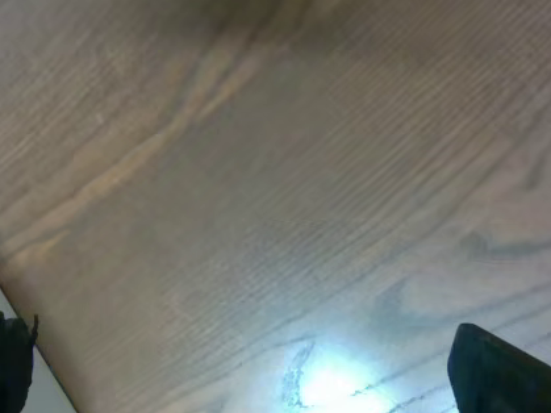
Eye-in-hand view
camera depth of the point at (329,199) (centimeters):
30.8
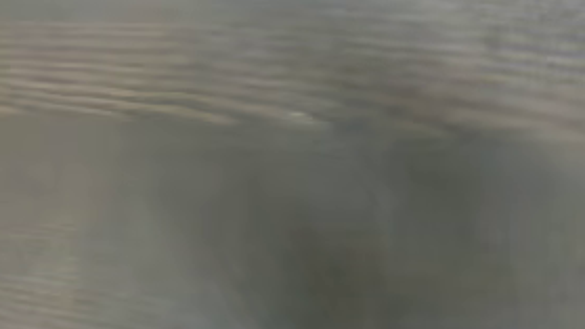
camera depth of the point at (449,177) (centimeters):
41.6
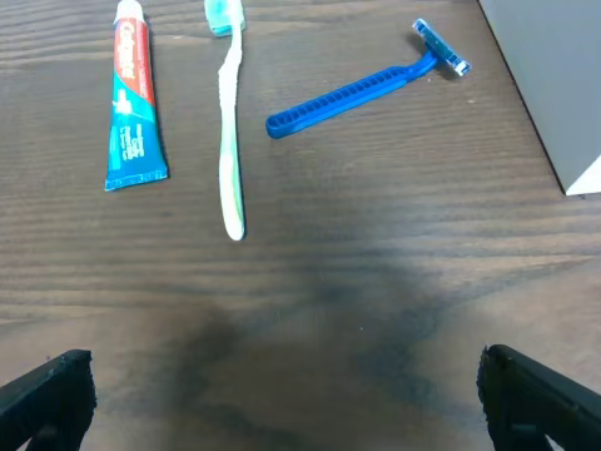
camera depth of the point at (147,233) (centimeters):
20.4
